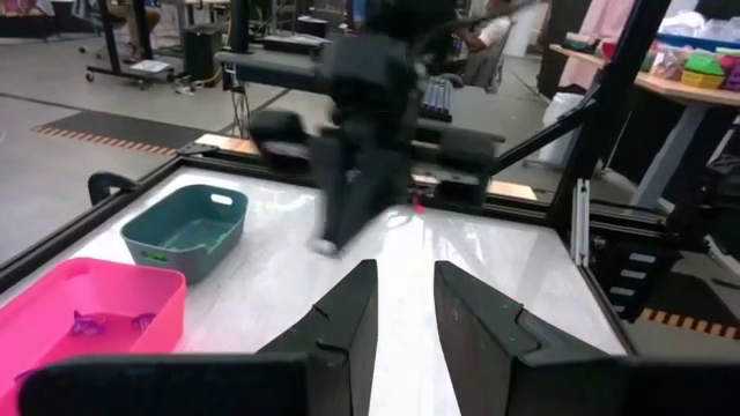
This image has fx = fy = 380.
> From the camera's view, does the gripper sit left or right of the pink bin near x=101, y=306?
Right
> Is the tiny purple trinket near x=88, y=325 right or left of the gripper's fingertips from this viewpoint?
Left
